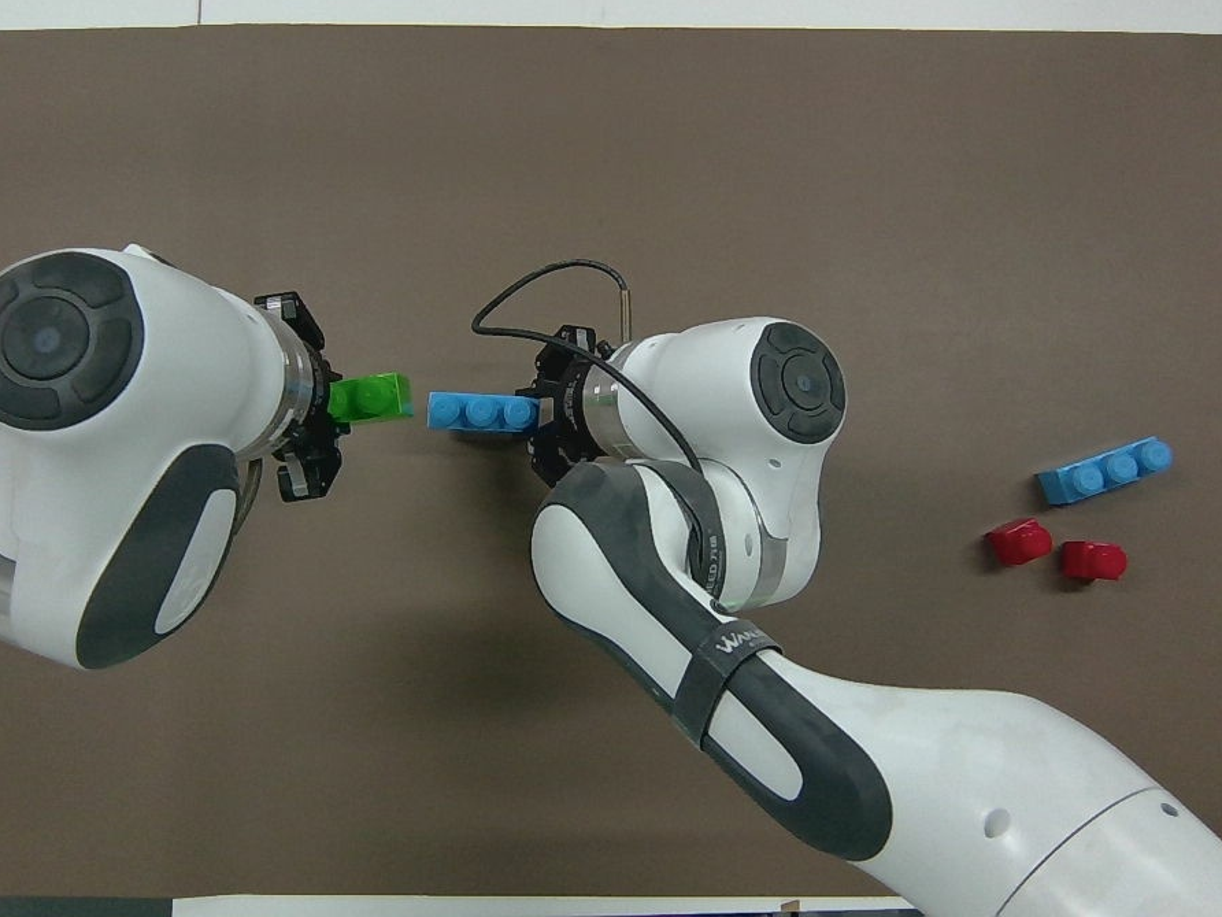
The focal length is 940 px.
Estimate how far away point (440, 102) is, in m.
0.89
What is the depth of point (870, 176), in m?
0.89
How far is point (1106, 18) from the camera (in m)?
0.91
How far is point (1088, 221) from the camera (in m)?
0.88
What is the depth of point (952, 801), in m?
0.39
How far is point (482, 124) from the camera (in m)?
0.89
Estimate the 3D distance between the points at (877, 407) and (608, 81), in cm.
39.8
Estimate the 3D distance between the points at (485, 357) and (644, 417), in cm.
31.1
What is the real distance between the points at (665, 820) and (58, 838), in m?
0.53
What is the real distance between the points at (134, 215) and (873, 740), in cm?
79.9
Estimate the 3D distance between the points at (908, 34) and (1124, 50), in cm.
20.5
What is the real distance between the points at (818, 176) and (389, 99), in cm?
41.3
